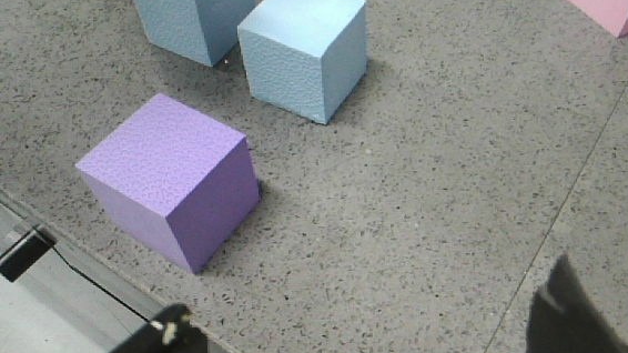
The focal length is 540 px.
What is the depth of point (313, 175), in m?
0.342
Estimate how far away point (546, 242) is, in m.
0.315
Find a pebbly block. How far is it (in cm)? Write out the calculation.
Position in the image: (191, 9)
Opposite edges: (139, 17), (254, 0)
Apparent span = √((254 − 139)² + (17 − 0)²) = 116 px
True span ≈ 8.2 cm
Depth = focal length × true span ÷ apparent span = 540 × 8.2 ÷ 116 = 38.2 cm
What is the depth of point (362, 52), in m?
0.374
